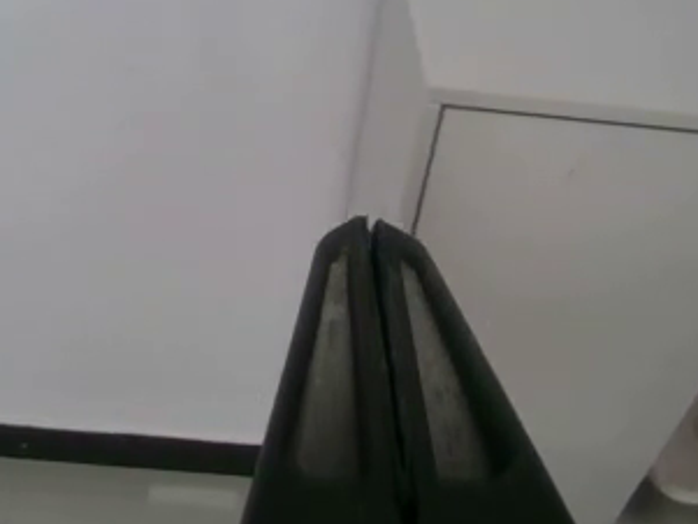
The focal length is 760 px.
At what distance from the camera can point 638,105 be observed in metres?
0.40

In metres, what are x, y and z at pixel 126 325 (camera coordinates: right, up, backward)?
(-0.255, -0.072, -0.851)

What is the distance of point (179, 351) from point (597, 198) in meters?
0.58

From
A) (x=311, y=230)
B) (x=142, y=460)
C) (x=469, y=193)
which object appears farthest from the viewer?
(x=142, y=460)

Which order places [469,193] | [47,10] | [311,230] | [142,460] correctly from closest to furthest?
[469,193] < [47,10] < [311,230] < [142,460]

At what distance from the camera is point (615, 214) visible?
438 mm

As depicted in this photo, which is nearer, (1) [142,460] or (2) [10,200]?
(2) [10,200]

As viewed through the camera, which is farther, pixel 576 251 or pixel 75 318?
pixel 75 318

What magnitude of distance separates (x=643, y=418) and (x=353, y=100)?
35.7 cm

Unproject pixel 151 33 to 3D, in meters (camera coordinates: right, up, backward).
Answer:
(-0.169, 0.194, -0.640)

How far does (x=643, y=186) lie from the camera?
0.43 m

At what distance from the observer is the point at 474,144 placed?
400 mm

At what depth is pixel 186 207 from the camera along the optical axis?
0.75 metres

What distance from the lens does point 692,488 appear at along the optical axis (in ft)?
2.32

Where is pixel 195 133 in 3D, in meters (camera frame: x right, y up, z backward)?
(-0.143, 0.120, -0.701)

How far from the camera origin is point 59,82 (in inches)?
26.16

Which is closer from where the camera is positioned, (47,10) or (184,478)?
(47,10)

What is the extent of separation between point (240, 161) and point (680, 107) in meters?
0.42

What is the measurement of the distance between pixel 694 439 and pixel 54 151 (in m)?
0.68

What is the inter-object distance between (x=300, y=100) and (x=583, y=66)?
1.021 ft

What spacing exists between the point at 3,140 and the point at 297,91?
28.1cm

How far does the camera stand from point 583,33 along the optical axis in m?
0.47

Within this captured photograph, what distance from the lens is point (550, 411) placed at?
553 mm
